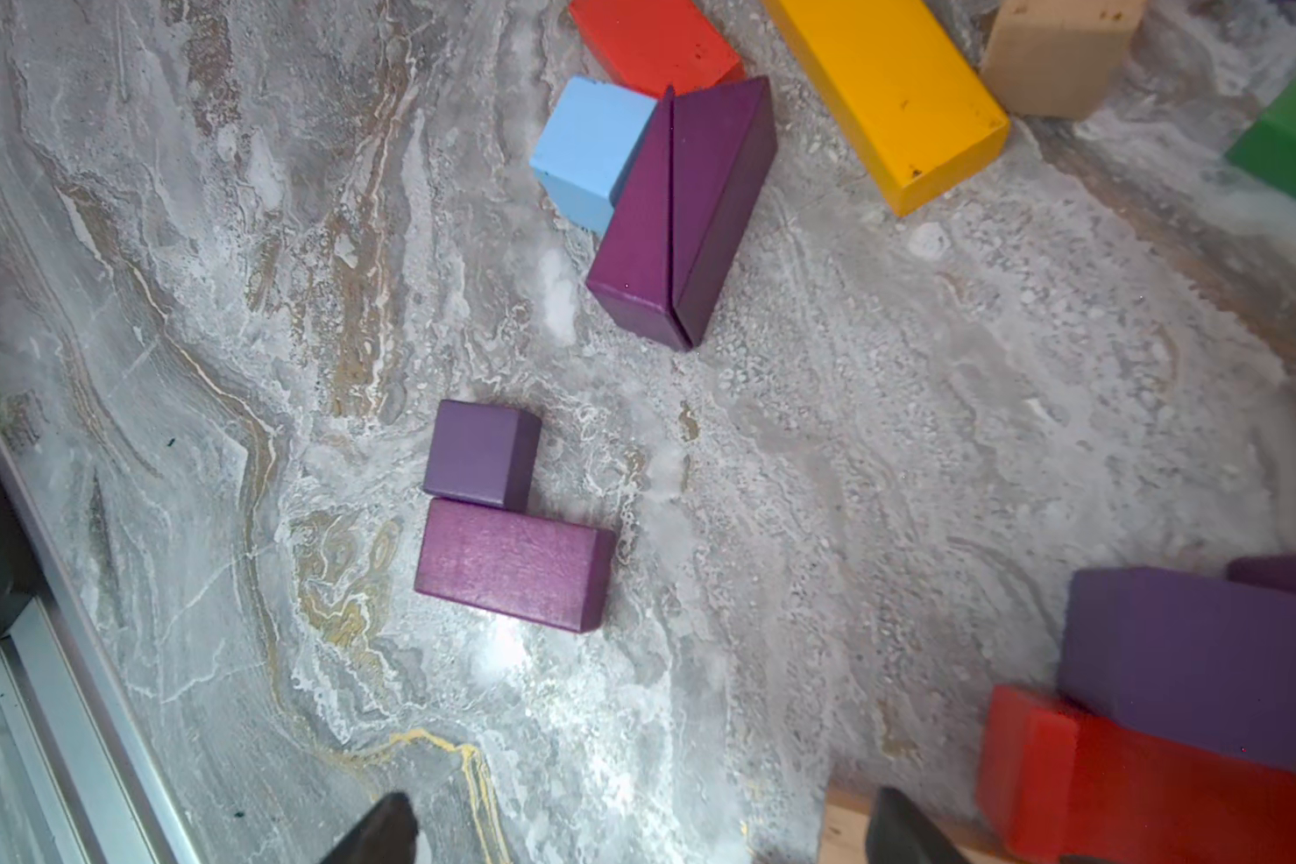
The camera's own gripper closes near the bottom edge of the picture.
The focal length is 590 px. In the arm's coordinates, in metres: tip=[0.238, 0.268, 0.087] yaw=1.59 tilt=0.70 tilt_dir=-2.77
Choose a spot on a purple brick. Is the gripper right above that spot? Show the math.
Purple brick: at (511, 563)
Spot straight below the gripper: (710, 732)
Gap right in the image ≈ -0.056 m
Gap up in the image ≈ 0.044 m
Image right, in the arm's axes = (cos(yaw), sin(yaw)) = (cos(1.59), sin(1.59)) = (-0.019, 1.000)
Image up, in the arm's axes = (-sin(yaw), cos(yaw)) = (-1.000, -0.019)
Move = gap right · image right + gap up · image up = -0.056 · (-0.019, 1.000) + 0.044 · (-1.000, -0.019) = (-0.043, -0.057) m
New position = tip + move = (0.238, 0.268) + (-0.043, -0.057) = (0.195, 0.211) m
Distance to move = √((-0.043)² + (-0.057)²) = 0.071 m
Lined up (within 0.02 m)? 0.071 ≥ 0.02, so no
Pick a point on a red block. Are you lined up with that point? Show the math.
Red block: at (1258, 837)
Spot straight below the gripper: (710, 732)
Gap right in the image ≈ 0.110 m
Gap up in the image ≈ -0.007 m
Image right, in the arm's axes = (cos(yaw), sin(yaw)) = (cos(1.59), sin(1.59)) = (-0.019, 1.000)
Image up, in the arm's axes = (-sin(yaw), cos(yaw)) = (-1.000, -0.019)
Move = gap right · image right + gap up · image up = 0.110 · (-0.019, 1.000) + (-0.007) · (-1.000, -0.019) = (0.005, 0.110) m
New position = tip + move = (0.238, 0.268) + (0.005, 0.110) = (0.243, 0.378) m
Distance to move = √(0.005² + 0.110²) = 0.110 m
Lined up (within 0.02 m)? 0.110 ≥ 0.02, so no
